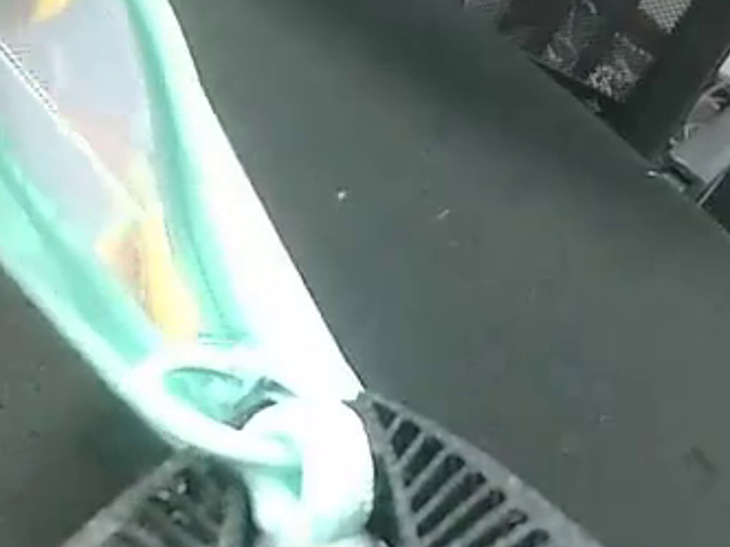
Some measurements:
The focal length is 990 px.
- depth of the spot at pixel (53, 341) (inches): 12.3
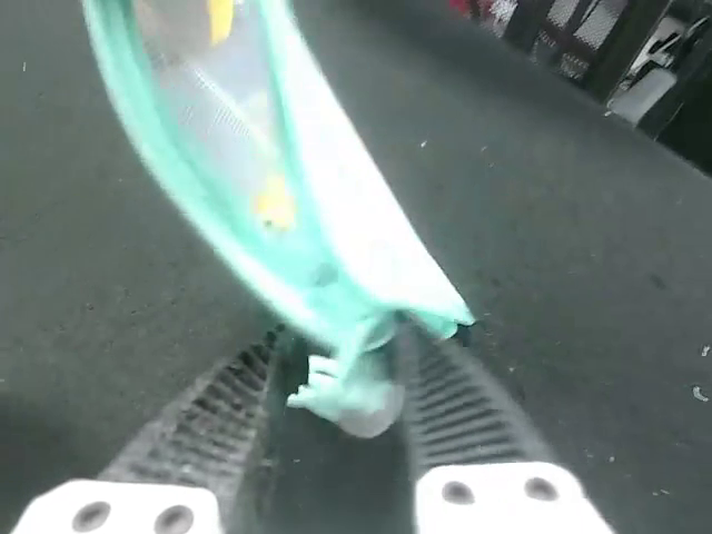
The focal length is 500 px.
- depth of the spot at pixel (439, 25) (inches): 17.5
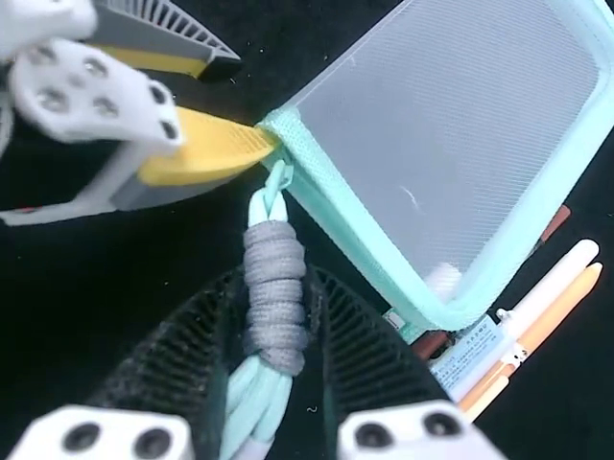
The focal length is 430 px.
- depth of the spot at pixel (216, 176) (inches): 5.4
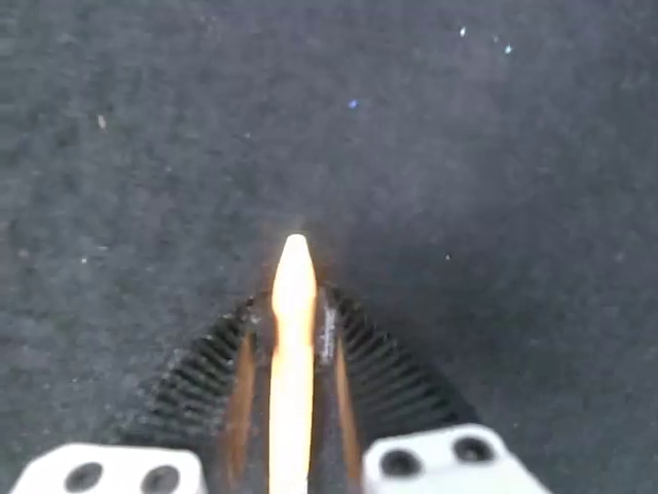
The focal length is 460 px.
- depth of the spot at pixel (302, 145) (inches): 4.2
